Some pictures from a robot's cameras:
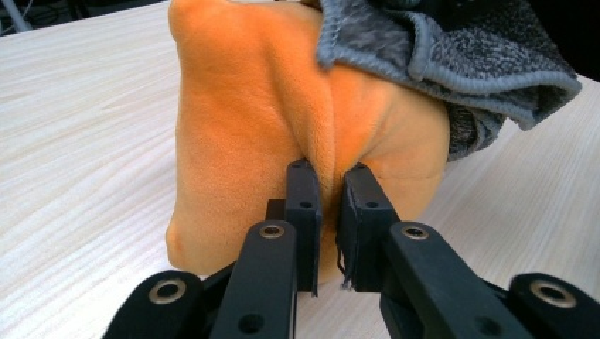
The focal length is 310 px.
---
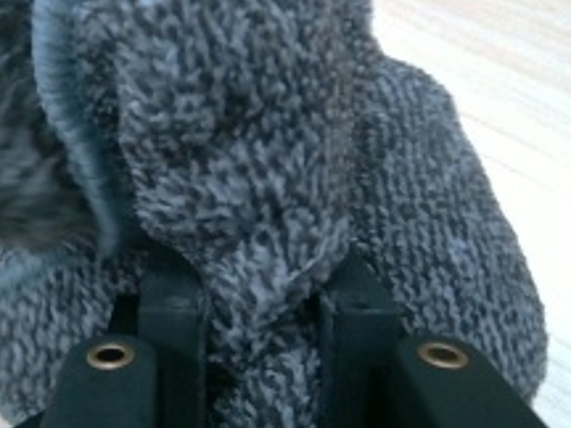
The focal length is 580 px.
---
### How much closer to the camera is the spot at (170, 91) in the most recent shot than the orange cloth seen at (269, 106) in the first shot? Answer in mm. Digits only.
35

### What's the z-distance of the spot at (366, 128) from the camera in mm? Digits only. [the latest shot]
97

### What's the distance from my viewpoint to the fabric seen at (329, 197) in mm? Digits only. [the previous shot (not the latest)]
100

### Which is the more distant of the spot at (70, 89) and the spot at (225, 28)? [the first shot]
spot at (70, 89)

